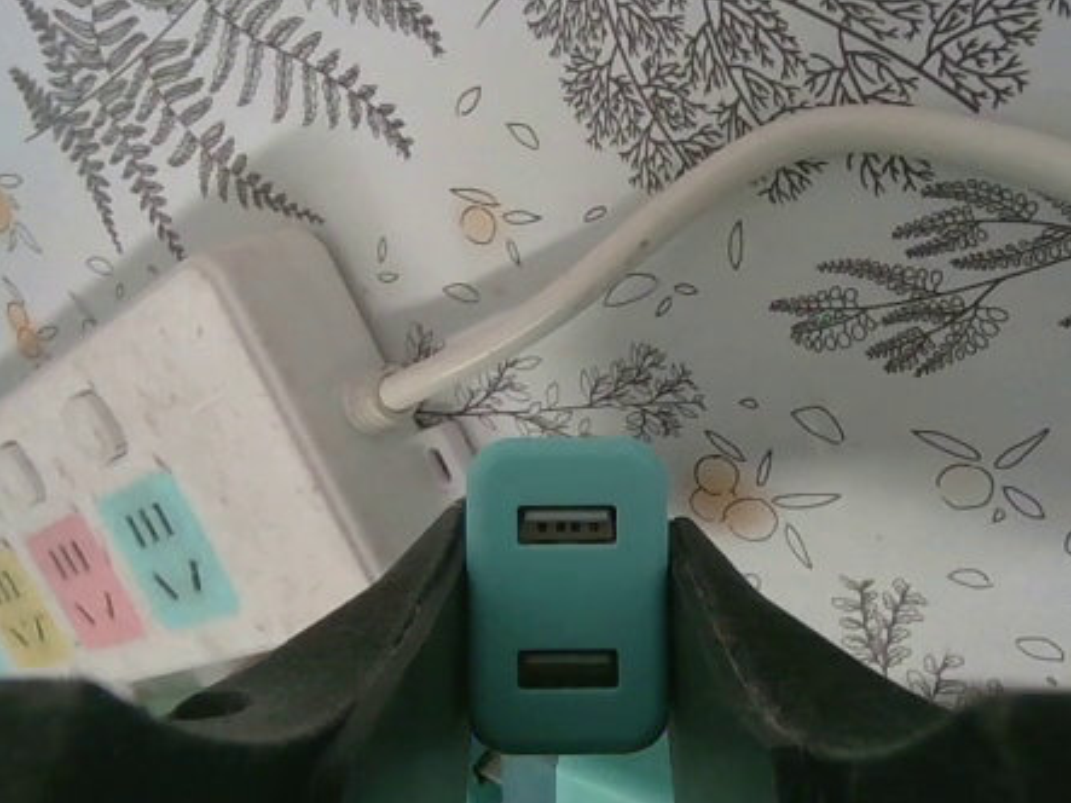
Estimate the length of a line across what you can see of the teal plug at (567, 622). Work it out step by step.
Actual size ≈ 3.9 cm
Opposite edges: (566, 441), (569, 753)
Size in the image = √((569 − 566)² + (753 − 441)²) = 312 px
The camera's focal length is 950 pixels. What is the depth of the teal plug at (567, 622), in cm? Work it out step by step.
Distance = focal length × actual size / size in the image = 950 × 3.9 / 312 = 11.9 cm
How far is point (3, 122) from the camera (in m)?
0.233
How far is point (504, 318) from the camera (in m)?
0.174
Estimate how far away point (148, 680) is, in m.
0.241
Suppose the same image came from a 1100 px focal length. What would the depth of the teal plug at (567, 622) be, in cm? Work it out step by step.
Distance = focal length × actual size / size in the image = 1100 × 3.9 / 312 = 13.8 cm
